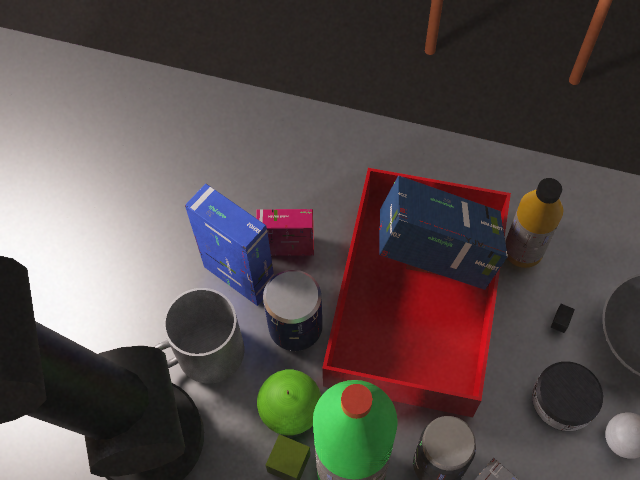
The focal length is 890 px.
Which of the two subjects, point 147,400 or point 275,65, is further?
point 275,65

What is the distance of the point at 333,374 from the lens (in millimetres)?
1124

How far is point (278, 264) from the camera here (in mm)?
1261

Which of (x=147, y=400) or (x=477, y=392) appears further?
(x=477, y=392)

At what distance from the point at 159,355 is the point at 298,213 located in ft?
0.92

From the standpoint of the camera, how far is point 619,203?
129.6 cm

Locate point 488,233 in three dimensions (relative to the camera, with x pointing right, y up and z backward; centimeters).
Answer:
(21.7, 0.8, -114.1)

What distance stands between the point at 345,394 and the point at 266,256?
0.33m

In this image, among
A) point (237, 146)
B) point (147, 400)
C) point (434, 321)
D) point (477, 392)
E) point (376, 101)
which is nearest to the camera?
point (147, 400)

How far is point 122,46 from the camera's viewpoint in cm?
236.5

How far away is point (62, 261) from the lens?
1.27 meters

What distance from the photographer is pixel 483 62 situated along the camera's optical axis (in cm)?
232.2

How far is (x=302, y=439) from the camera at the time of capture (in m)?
1.15

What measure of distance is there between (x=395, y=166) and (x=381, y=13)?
3.885 ft

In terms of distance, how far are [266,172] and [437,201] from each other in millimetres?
297

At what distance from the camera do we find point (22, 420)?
1.17 m

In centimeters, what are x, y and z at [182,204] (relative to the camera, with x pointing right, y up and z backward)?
(-20.2, 5.2, -130.7)

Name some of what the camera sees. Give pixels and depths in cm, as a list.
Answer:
- ball (624, 435): 109.1 cm
- box (288, 231): 119.9 cm
